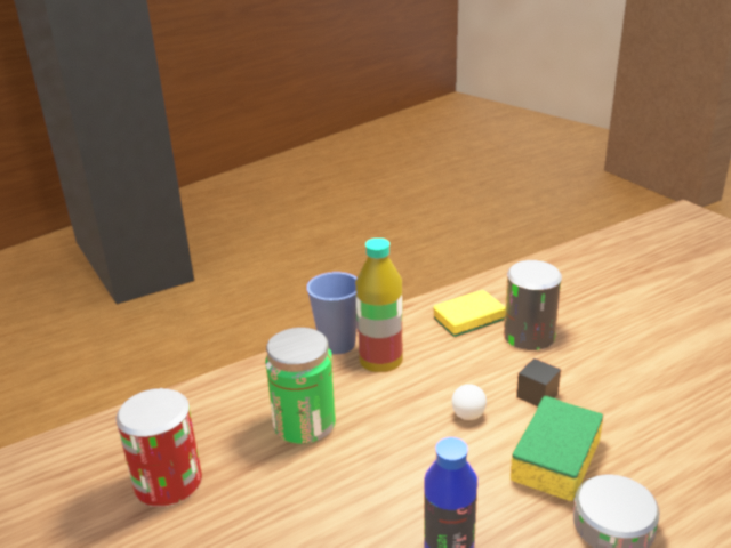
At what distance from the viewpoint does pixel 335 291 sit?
1.088m

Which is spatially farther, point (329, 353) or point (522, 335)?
point (522, 335)

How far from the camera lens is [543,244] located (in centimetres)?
278.6

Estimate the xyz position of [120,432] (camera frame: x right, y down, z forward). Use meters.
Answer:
(-0.252, 0.163, 0.802)

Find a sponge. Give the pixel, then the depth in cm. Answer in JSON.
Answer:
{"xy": [468, 313], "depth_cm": 110.8}

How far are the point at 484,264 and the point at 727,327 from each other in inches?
62.58

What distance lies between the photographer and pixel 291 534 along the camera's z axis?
80.1 cm

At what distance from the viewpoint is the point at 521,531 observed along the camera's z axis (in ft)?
2.588

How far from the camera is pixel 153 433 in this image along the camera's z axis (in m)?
0.789

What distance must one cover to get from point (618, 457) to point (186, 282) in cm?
197.8

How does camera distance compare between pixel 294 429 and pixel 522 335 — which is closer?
pixel 294 429

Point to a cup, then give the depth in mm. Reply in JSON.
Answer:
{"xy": [335, 312], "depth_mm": 1029}

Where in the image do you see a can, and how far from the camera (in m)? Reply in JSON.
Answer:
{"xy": [616, 513], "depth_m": 0.759}

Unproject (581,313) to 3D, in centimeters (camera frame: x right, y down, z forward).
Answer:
(32.9, 6.0, 114.0)

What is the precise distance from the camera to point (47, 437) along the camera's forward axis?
0.950m

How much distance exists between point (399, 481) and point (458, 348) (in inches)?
10.52

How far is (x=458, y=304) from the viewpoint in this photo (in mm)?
1131

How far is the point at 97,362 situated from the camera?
225.7cm

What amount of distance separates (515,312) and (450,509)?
1.258ft
